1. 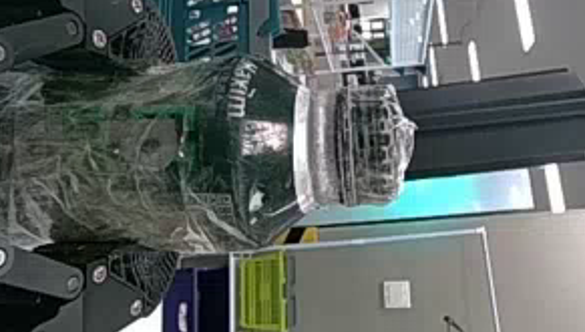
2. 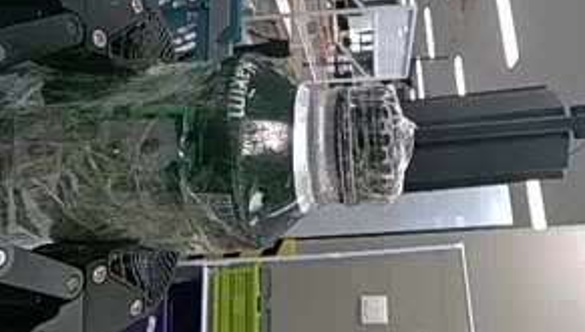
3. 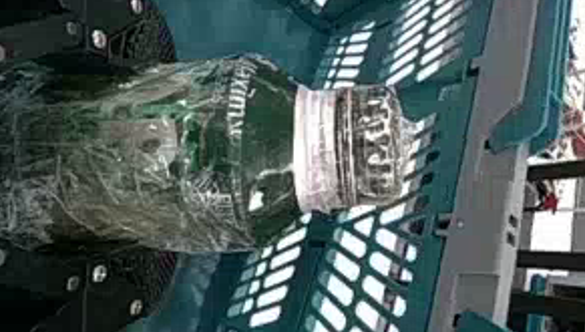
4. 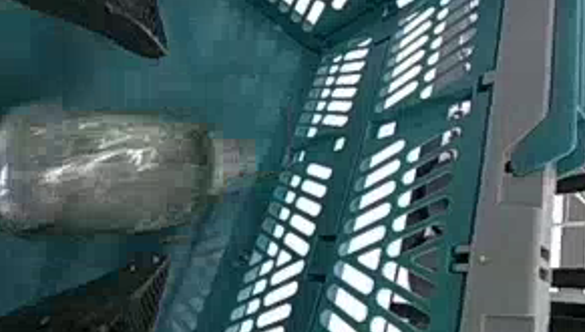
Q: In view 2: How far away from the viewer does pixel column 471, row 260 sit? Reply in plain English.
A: The estimated depth of pixel column 471, row 260 from the camera is 2.00 m.
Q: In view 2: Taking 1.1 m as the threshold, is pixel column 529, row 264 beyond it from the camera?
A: yes
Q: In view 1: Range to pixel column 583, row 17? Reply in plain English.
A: Relative to the camera, pixel column 583, row 17 sits at a depth of 3.07 m.
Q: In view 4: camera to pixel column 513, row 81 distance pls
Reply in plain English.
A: The distance between the lens and pixel column 513, row 81 is 0.20 m.
